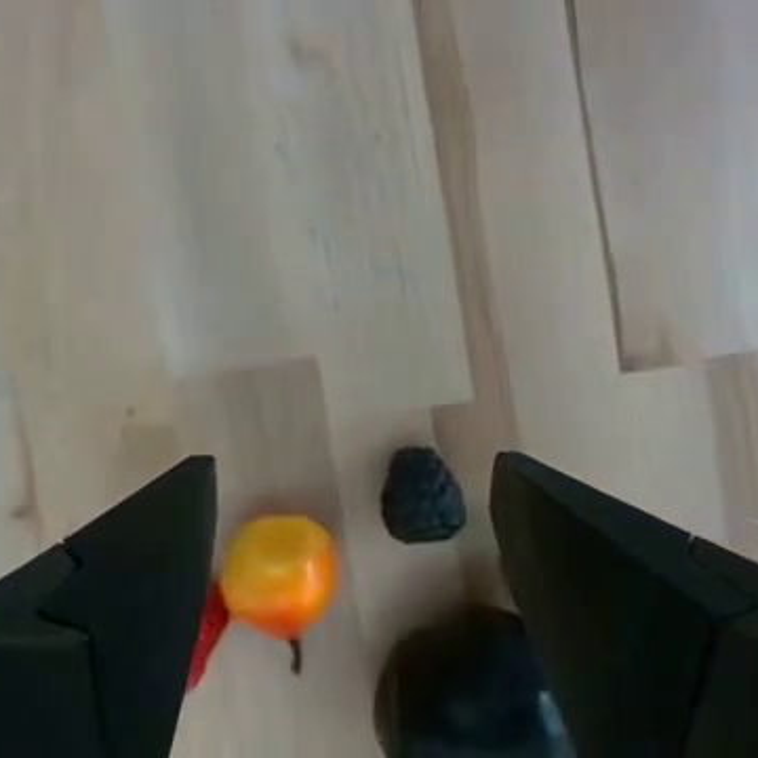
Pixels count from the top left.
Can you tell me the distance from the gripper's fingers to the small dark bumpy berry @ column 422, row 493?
85 mm from the fingertips.
